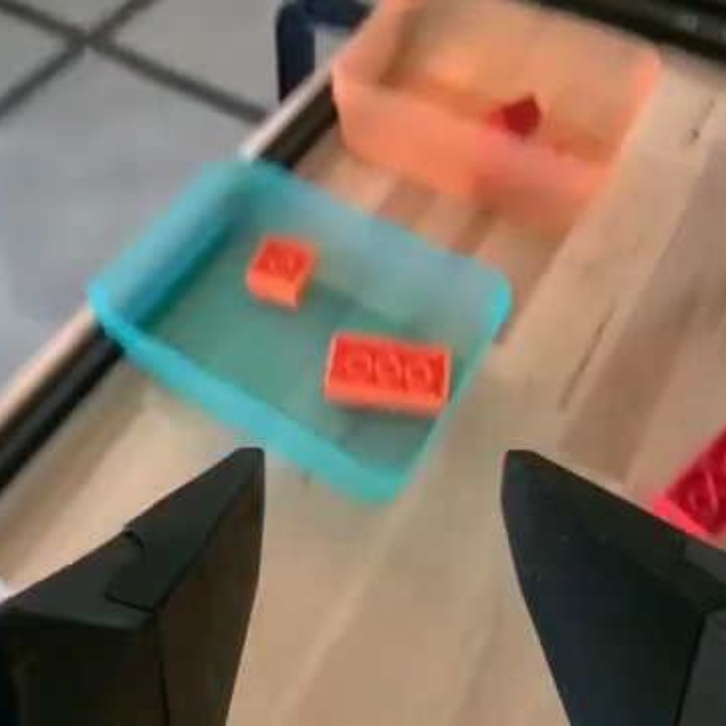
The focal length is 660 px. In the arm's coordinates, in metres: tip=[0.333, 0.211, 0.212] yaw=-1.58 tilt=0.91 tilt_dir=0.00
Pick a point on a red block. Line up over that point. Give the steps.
Red block: pixel (708, 497)
Going straight down, the gripper lands at: (366, 669)
Offset right in the picture ≈ 0.170 m
Offset up in the picture ≈ 0.075 m
Picture right, in the arm's axes = (cos(yaw), sin(yaw)) = (cos(-1.58), sin(-1.58)) = (-0.009, -1.000)
Picture up, in the arm's axes = (-sin(yaw), cos(yaw)) = (1.000, -0.009)
Move = offset right × picture right + offset up × picture up = 0.170 × (-0.009, -1.000) + 0.075 × (1.000, -0.009) = (0.073, -0.171) m
Target = tip + move = (0.333, 0.211) + (0.073, -0.171) = (0.406, 0.040) m
Distance to move = √(0.073² + (-0.171)²) = 0.186 m
Already lined up (within 0.02 m)? 0.186 ≥ 0.02, so no
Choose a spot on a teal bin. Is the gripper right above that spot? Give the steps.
Teal bin: pixel (230, 349)
Going straight down, the gripper lands at: (366, 669)
Offset right in the picture ≈ -0.076 m
Offset up in the picture ≈ 0.172 m
Picture right, in the arm's axes = (cos(yaw), sin(yaw)) = (cos(-1.58), sin(-1.58)) = (-0.009, -1.000)
Picture up, in the arm's axes = (-sin(yaw), cos(yaw)) = (1.000, -0.009)
Move = offset right × picture right + offset up × picture up = -0.076 × (-0.009, -1.000) + 0.172 × (1.000, -0.009) = (0.173, 0.074) m
Target = tip + move = (0.333, 0.211) + (0.173, 0.074) = (0.506, 0.285) m
Distance to move = √(0.173² + 0.074²) = 0.188 m
Lined up (within 0.02 m)? 0.188 ≥ 0.02, so no
